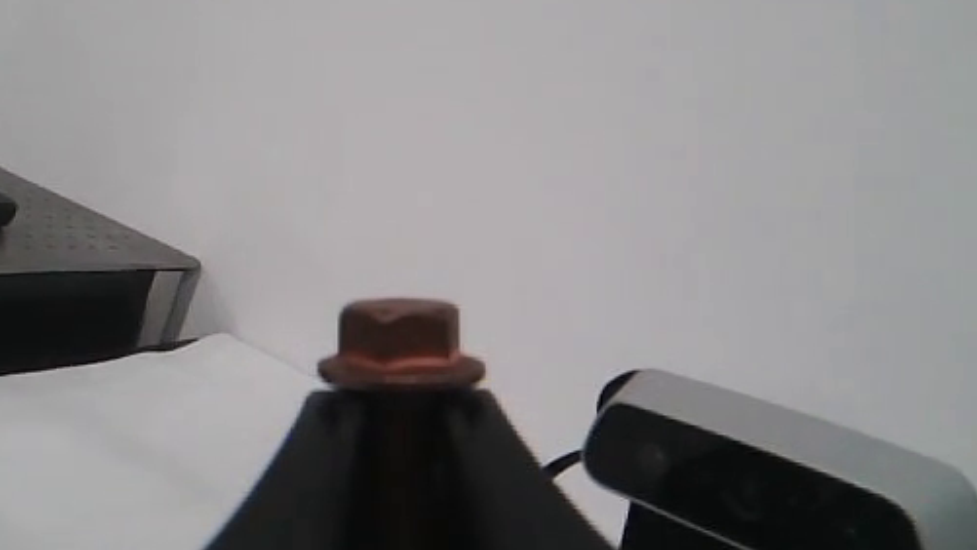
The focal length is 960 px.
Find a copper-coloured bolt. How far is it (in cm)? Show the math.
Pixel: (396, 344)
Opposite edges: (401, 299), (401, 389)
Span in pixels = 389 − 299 = 90 px
Physical span ≈ 1.1 cm
Depth = focal length × physical span / span in pixels = 960 × 1.1 / 90 = 11.7 cm
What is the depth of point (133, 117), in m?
0.935
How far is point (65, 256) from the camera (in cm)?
76.1
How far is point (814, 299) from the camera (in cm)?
68.8
